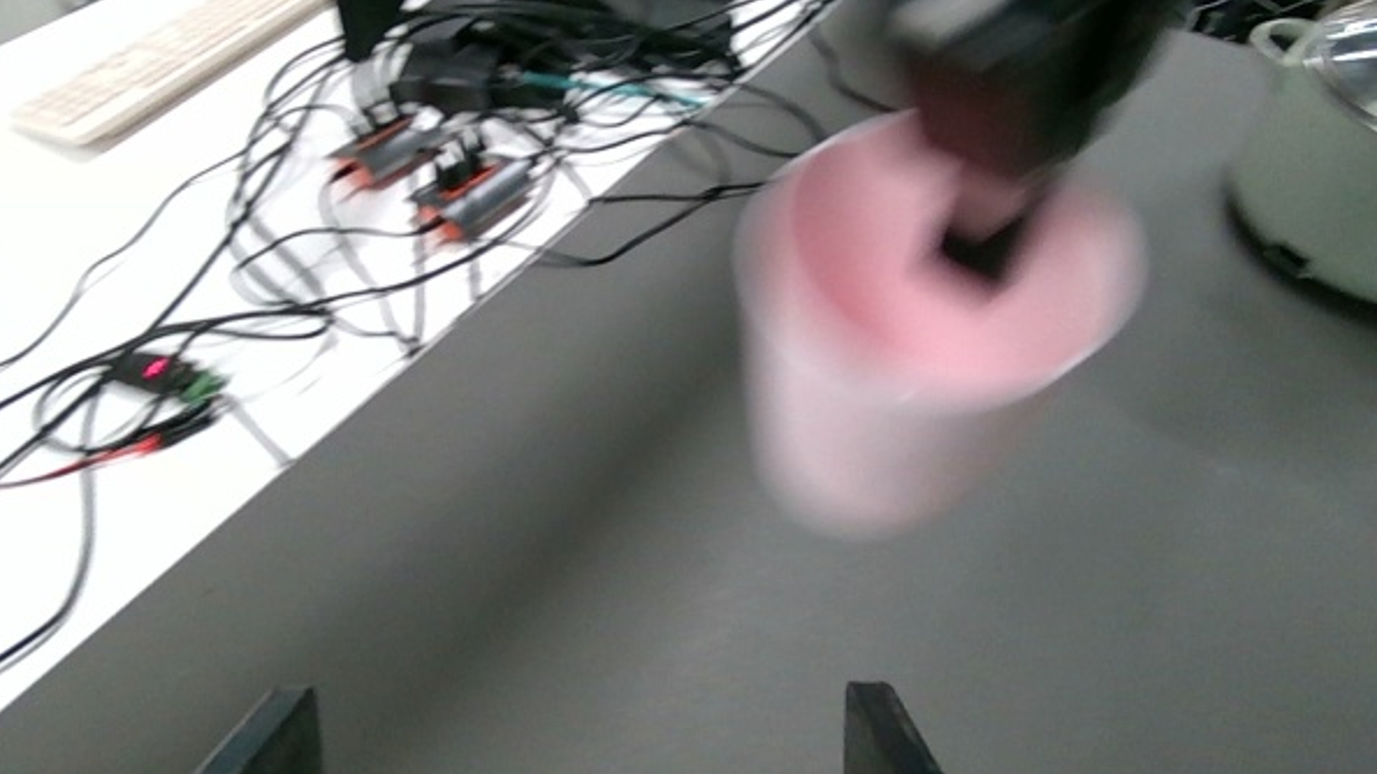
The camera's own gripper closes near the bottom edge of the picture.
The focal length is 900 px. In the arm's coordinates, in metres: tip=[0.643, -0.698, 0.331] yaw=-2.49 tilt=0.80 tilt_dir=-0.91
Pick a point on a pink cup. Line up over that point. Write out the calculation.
Pink cup: at (884, 406)
Where the gripper would land: below the image
Gap right in the image ≈ 0.097 m
Gap up in the image ≈ 0.146 m
Image right, in the arm's axes = (cos(yaw), sin(yaw)) = (cos(-2.49), sin(-2.49)) = (-0.795, -0.606)
Image up, in the arm's axes = (-sin(yaw), cos(yaw)) = (0.606, -0.795)
Move = gap right · image right + gap up · image up = 0.097 · (-0.795, -0.606) + 0.146 · (0.606, -0.795) = (0.011, -0.175) m
New position = tip + move = (0.643, -0.698) + (0.011, -0.175) = (0.654, -0.873) m
Length of the move = √(0.011² + (-0.175)²) = 0.175 m
Already lined up (within 0.02 m)? 0.175 ≥ 0.02, so no
